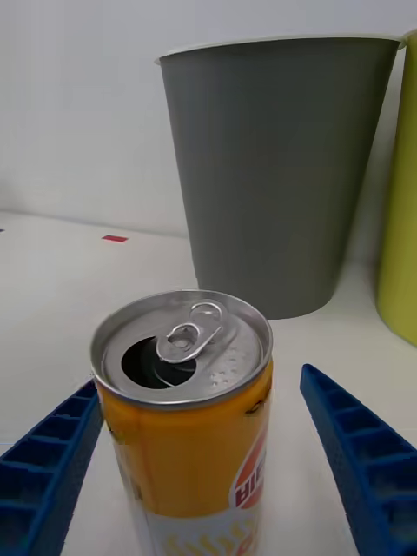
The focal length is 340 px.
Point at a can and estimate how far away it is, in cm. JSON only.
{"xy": [188, 412], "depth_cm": 7.6}
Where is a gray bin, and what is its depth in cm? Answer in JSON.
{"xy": [273, 169], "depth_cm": 25.8}
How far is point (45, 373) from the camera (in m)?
0.28
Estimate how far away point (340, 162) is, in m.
0.26
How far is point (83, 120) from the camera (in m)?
0.54
